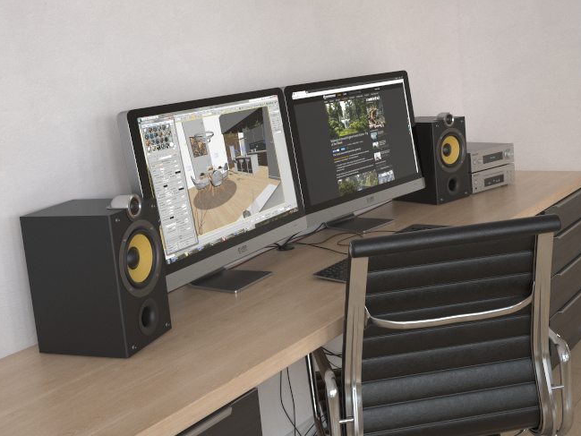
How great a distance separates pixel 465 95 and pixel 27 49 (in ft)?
7.97

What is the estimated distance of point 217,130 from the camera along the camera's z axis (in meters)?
2.21

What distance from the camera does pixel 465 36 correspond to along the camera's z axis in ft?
12.2

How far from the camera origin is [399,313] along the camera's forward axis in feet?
5.84

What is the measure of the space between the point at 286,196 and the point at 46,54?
0.88 metres

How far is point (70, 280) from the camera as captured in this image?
1.79m

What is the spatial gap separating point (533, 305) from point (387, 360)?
13.9 inches

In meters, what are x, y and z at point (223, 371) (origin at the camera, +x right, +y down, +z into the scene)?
(-0.14, 0.32, 1.65)

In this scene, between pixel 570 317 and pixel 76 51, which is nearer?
pixel 76 51

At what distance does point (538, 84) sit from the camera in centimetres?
357

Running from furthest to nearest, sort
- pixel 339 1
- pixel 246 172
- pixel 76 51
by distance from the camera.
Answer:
pixel 339 1 → pixel 246 172 → pixel 76 51

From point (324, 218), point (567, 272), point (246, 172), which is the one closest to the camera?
point (246, 172)

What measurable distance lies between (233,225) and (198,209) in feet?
0.51

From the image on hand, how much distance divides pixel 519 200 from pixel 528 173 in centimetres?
63

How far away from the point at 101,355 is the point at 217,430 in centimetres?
37

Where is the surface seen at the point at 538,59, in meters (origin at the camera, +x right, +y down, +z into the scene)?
(1.12, -0.71, 3.55)

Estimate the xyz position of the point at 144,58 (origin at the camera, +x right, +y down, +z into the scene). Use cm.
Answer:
(-40, -44, 216)

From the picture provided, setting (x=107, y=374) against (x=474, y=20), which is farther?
(x=474, y=20)

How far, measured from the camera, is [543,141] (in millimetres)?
3618

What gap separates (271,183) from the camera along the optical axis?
2417 millimetres

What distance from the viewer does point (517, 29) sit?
3.57 meters

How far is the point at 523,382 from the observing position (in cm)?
189

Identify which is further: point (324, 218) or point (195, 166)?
point (324, 218)
